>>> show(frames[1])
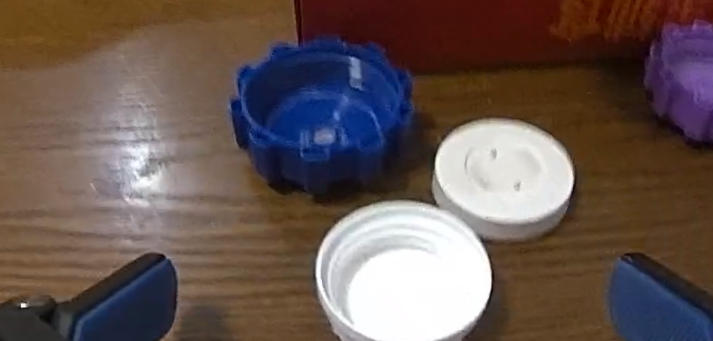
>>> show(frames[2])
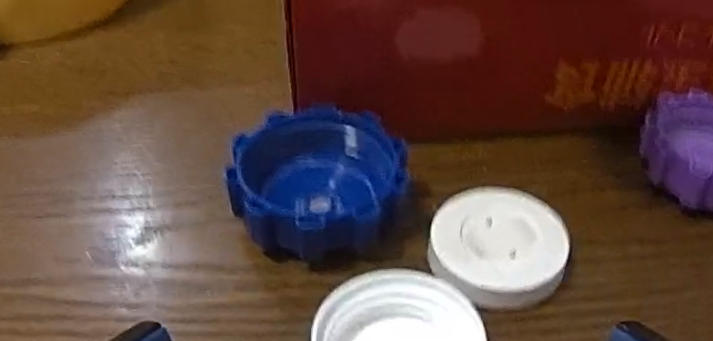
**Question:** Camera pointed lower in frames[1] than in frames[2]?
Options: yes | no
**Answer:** yes

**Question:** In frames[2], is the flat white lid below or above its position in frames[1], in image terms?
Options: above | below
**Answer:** below

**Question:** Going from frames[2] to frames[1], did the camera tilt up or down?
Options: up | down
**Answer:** down

